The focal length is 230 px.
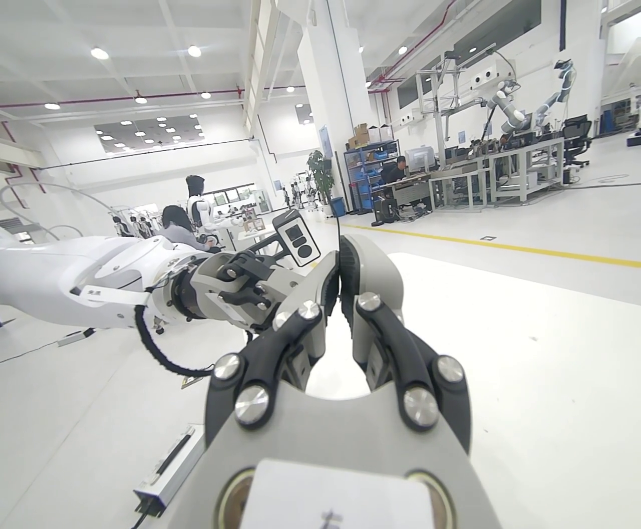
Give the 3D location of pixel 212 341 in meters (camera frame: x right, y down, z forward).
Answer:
(-1.035, 0.762, 1.803)

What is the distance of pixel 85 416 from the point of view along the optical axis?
135.8 cm

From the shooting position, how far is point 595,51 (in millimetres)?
3956

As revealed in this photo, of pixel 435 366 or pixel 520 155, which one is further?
pixel 520 155

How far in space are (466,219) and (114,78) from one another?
7.36 metres

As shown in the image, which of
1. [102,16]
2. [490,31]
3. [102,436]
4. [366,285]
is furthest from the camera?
[490,31]

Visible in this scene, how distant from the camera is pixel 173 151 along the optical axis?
19.415 ft

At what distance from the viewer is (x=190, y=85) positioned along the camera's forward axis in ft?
18.04

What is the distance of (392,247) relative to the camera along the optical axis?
283.4cm

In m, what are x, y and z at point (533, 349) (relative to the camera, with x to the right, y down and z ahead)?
(0.292, 0.154, 0.337)

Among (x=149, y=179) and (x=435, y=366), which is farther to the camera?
(x=149, y=179)

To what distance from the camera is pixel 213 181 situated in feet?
20.93

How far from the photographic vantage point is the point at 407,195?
152.14 inches

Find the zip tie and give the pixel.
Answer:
(338, 227)

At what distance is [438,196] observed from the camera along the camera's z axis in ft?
12.96

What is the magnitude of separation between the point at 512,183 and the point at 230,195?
6478mm

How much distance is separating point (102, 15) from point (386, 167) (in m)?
5.14

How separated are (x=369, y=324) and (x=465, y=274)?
1.897 ft
